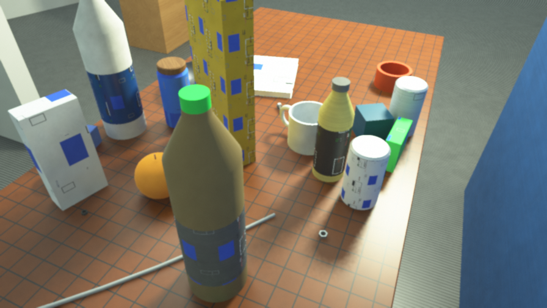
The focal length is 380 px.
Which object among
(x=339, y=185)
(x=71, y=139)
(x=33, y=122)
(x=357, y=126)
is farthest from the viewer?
(x=357, y=126)

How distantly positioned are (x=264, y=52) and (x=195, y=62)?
47.6cm

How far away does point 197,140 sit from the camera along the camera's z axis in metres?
0.374

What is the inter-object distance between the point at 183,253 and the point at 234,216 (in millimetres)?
102

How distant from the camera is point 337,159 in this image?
690 millimetres

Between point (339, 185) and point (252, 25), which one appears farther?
point (339, 185)

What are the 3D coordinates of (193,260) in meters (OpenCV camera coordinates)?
(-0.101, 0.135, 0.475)

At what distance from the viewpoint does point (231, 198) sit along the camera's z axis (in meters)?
0.418

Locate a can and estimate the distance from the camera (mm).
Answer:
[364,172], 609 mm

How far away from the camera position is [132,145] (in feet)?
2.633

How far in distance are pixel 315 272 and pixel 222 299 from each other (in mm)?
144

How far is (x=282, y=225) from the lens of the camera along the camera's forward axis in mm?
639

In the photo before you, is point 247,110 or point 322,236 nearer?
point 322,236

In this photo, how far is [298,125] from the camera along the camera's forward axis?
0.750 m

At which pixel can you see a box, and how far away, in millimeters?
(397, 141), 710 millimeters

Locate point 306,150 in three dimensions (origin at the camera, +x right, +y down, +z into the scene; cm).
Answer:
(6.9, -0.7, 78.0)

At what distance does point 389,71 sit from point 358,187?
0.533 m

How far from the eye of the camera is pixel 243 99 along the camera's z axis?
2.175ft

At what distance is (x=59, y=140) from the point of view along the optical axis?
59.5 cm

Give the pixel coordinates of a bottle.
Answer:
(207, 198)
